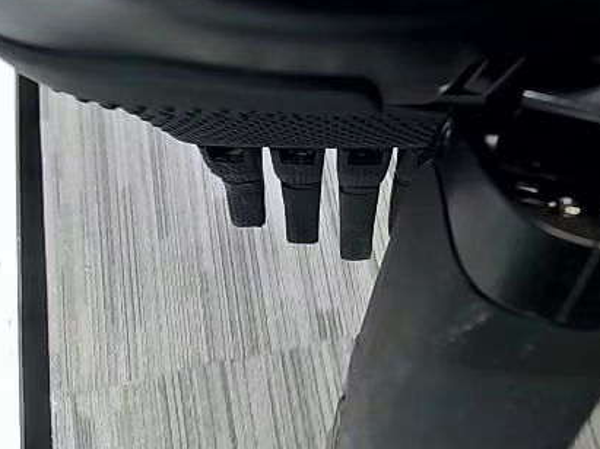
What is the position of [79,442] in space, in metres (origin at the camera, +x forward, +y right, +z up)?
(0.562, -0.264, -0.263)

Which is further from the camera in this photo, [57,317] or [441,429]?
[57,317]

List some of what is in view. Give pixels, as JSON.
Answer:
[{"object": "grey carpet floor", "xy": [187, 334]}]

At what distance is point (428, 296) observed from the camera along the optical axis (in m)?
0.061

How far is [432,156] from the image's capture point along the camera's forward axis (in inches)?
2.48

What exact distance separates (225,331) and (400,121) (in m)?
0.512

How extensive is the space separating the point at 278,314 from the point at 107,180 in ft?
1.040

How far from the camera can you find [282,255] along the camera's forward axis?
1.816ft

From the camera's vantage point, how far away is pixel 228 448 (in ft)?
1.713

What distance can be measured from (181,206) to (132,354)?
197 mm

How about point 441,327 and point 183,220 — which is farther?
point 183,220

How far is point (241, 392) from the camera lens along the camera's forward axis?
52.8 centimetres

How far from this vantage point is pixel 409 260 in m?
0.065

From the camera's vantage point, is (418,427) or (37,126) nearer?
(418,427)

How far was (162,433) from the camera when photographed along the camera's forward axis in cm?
54.9

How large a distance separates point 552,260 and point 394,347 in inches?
1.13

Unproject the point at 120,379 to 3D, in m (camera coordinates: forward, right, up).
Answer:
(0.576, -0.222, -0.193)

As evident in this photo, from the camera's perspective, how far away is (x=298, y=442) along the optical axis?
1.625 feet
